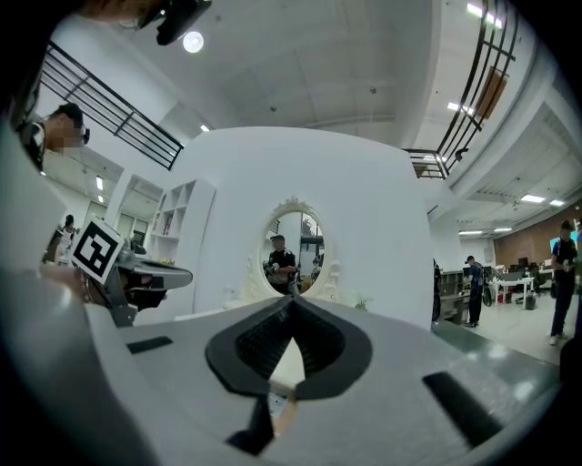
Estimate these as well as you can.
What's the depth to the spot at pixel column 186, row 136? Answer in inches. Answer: Approximately 141.1 in.
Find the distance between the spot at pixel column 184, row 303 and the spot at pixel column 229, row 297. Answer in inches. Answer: The distance is about 24.3 in.
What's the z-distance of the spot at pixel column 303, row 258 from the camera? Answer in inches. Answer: Around 35.0 in.
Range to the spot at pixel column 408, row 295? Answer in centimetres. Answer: Somewhere near 59.1 cm.
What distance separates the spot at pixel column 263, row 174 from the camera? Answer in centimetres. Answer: The spot at pixel column 263, row 174 sits about 116.1 cm away.
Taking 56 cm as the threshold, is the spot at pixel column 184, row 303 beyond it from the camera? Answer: yes
